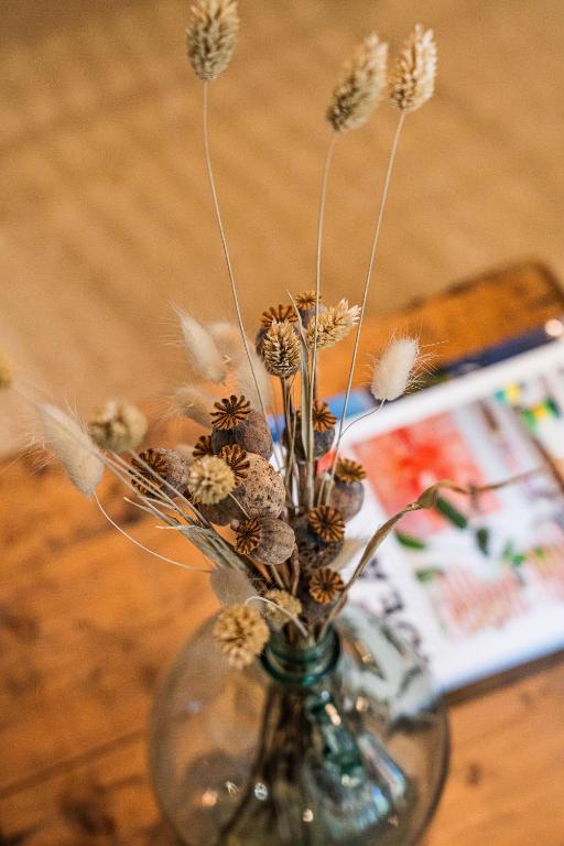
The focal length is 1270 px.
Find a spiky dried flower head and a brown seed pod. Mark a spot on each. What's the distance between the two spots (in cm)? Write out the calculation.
Spiky dried flower head: at (359, 86), depth ≈ 55.9 cm
Brown seed pod: at (259, 490), depth ≈ 58.8 cm
Gap in the image plane ≈ 18.5 cm
Depth gap = 58.8 - 55.9 = 2.9 cm
Straight-line distance = √(gap in the image plane² + depth gap²) = √(18.5² + 2.9²) = 18.7 cm
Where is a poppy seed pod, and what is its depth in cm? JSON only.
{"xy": [240, 427], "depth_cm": 60.3}
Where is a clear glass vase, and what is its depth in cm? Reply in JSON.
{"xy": [300, 743], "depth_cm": 79.8}
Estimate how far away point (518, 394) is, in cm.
111.2
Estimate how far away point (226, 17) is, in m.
0.55
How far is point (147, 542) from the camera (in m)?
1.06
